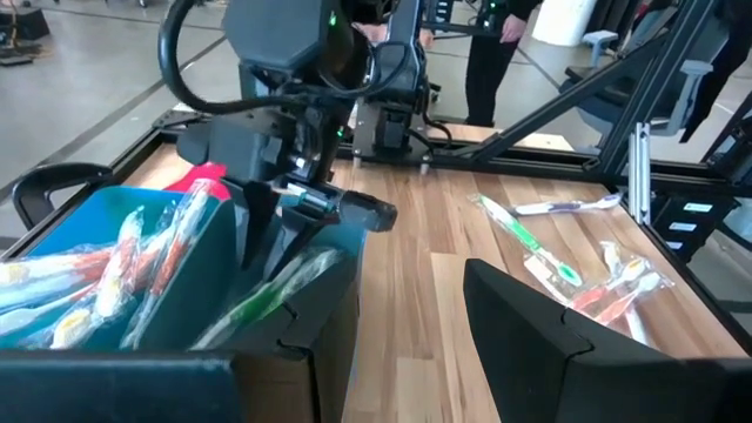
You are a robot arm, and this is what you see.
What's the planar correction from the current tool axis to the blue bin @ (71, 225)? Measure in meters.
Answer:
The gripper should go 0.295 metres to the left and 0.073 metres down.
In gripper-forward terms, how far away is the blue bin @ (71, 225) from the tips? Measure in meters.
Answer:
0.226 metres from the fingertips.
